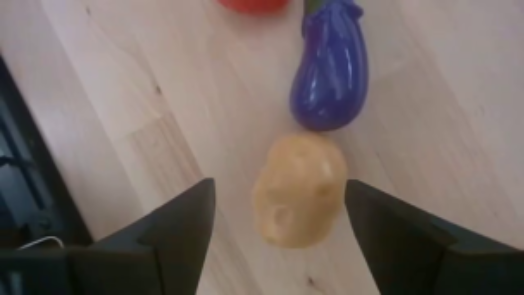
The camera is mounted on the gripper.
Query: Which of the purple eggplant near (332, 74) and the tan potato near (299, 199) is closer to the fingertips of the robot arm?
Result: the tan potato
